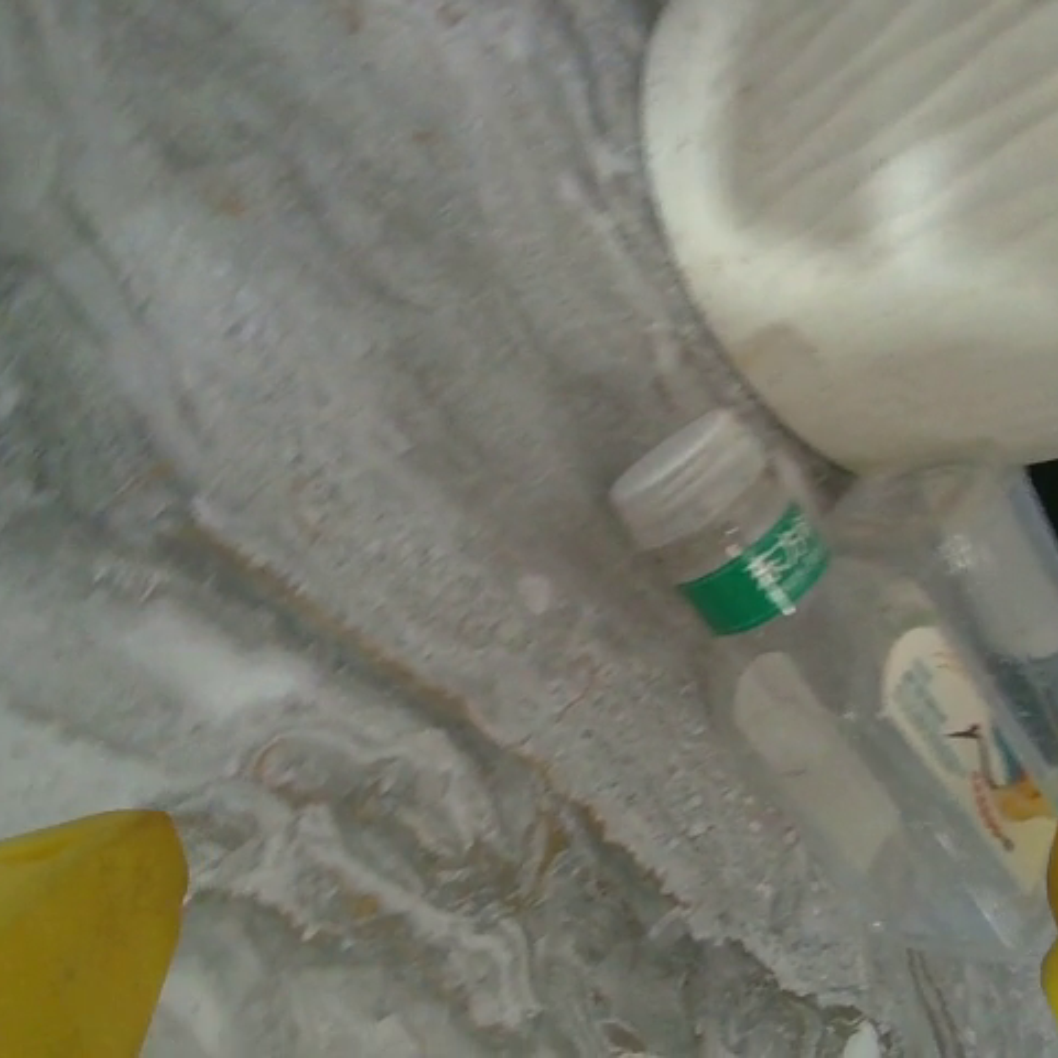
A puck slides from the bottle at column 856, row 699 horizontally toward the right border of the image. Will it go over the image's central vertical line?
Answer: No
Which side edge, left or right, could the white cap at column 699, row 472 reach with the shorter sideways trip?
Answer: Right
